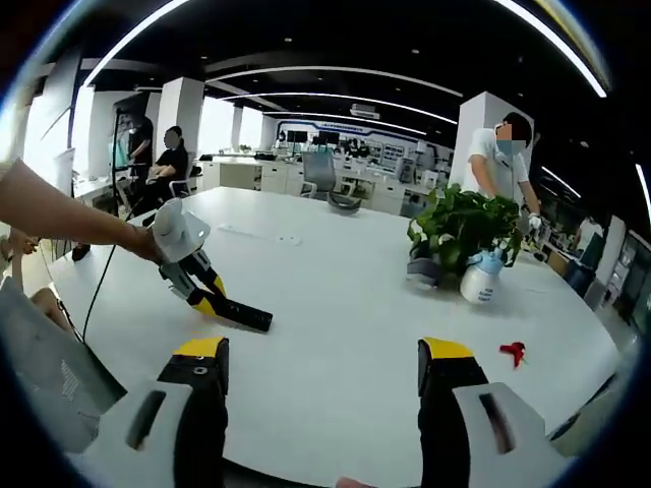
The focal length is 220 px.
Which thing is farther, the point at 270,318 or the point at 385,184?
the point at 385,184

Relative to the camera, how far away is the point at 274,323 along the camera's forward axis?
14.01 inches

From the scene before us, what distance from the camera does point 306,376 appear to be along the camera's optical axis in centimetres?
26.7

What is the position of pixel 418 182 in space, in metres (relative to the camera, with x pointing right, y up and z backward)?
(1.571, 1.011, -3.215)

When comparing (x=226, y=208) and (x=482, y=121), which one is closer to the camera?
(x=226, y=208)

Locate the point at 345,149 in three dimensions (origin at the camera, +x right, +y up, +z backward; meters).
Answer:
(0.516, 2.259, -4.821)

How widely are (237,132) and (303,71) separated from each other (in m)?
2.712

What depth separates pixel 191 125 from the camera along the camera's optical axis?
11.432 feet

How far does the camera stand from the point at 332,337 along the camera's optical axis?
346 millimetres

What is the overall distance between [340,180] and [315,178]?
1.608 feet

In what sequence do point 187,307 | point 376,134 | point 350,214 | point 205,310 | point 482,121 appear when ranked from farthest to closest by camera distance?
point 376,134, point 482,121, point 350,214, point 187,307, point 205,310

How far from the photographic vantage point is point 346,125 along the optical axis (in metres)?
4.940

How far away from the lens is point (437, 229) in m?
0.545

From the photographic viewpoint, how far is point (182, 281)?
10.54 inches

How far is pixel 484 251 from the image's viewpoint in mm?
444

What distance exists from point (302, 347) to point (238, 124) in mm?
6287

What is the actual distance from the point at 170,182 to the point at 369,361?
2.428 m

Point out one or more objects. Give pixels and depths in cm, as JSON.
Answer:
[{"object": "plant", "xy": [458, 228], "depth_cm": 48.6}, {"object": "remote", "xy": [240, 316], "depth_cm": 33.0}, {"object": "bottle", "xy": [480, 280], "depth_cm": 42.7}, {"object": "worktop", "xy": [336, 305], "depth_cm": 42.5}]
